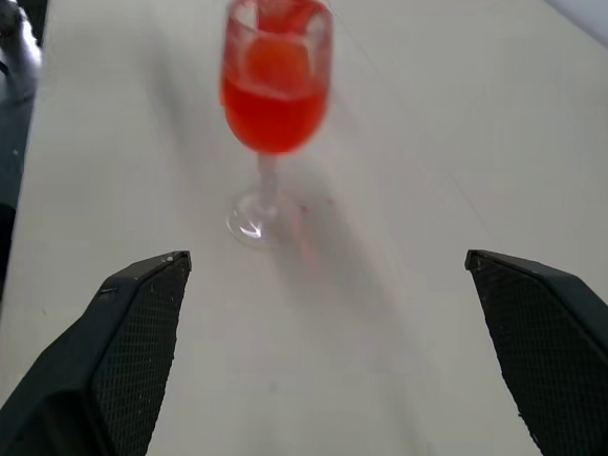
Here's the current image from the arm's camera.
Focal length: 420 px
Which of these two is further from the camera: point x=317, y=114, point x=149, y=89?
Point x=149, y=89.
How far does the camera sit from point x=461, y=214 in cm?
38.5 centimetres.
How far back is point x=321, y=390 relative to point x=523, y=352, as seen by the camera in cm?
18.5 centimetres.
